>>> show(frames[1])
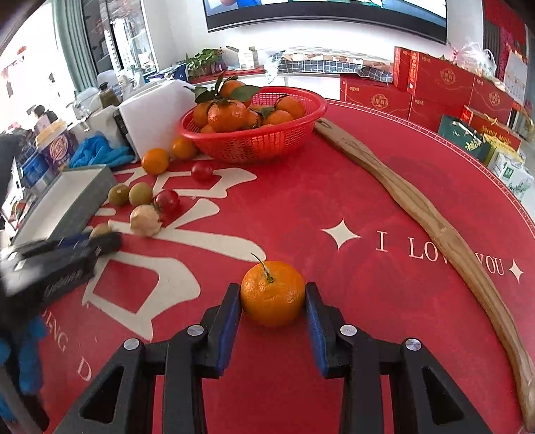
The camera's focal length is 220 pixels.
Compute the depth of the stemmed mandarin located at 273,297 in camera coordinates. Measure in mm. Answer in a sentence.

It's roughly 97 millimeters from the lens.

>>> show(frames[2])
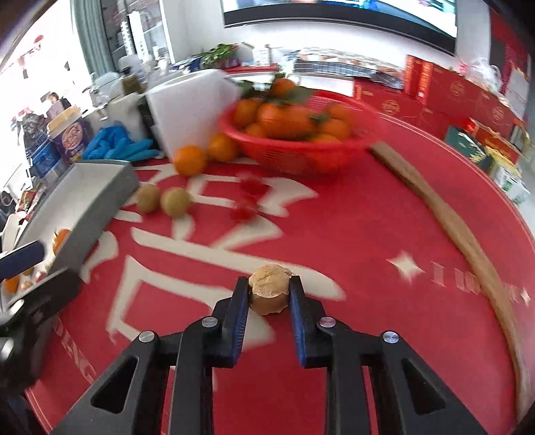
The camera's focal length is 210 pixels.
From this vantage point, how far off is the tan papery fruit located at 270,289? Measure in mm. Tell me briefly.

Approximately 103 millimeters.

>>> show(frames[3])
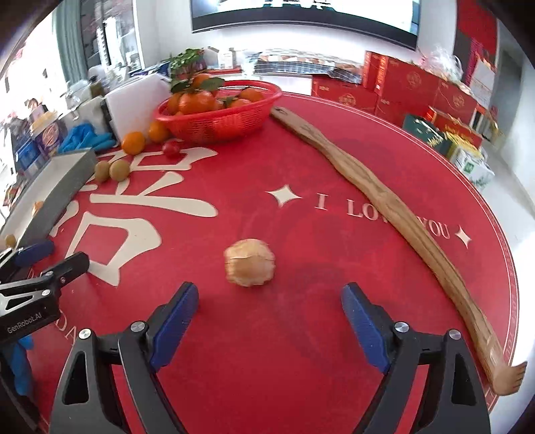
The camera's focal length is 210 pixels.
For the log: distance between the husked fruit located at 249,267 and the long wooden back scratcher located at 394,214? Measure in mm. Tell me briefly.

roughly 123 millimeters

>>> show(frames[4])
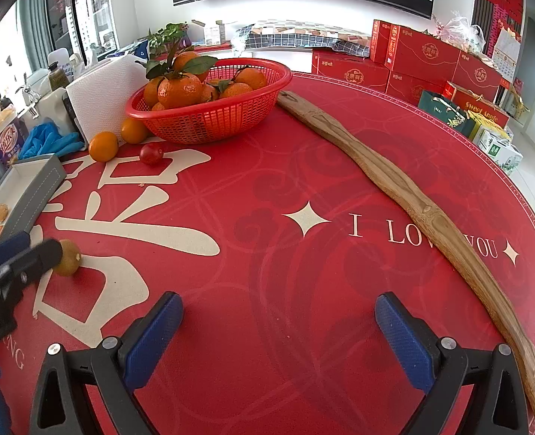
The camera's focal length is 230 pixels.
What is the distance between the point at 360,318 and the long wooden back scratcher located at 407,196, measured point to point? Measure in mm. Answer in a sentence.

They're about 94 millimeters apart.

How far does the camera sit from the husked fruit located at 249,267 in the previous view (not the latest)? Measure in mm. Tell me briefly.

109 millimeters.

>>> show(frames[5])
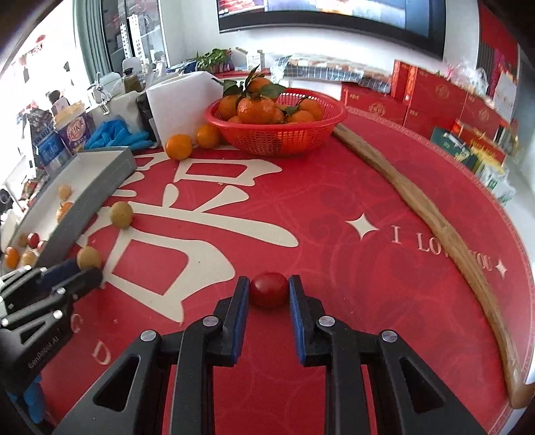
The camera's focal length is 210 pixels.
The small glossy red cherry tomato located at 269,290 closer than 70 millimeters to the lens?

no

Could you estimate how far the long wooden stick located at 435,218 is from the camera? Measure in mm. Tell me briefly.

Maybe 148 millimeters.

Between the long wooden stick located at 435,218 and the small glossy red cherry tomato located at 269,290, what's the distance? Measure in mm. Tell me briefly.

Close to 166 millimeters.

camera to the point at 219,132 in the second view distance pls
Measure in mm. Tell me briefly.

Estimated at 213 millimeters.

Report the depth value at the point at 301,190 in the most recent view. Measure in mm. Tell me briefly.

About 184 millimeters.

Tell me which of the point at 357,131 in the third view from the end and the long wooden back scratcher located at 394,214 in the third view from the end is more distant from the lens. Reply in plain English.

Looks like the point at 357,131 in the third view from the end.

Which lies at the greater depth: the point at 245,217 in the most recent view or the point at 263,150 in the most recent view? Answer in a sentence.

The farther one is the point at 263,150 in the most recent view.

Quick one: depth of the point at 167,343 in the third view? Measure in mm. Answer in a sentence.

The depth is 68 millimeters.

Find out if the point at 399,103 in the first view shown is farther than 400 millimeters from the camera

yes

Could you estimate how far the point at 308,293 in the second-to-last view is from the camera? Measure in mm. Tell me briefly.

114 millimeters from the camera.

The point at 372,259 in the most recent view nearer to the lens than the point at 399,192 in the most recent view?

yes

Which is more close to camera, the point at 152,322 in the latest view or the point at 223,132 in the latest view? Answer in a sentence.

The point at 152,322 in the latest view is nearer the lens.

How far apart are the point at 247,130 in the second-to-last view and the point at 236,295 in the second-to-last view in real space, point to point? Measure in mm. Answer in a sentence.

I get 159 millimeters.

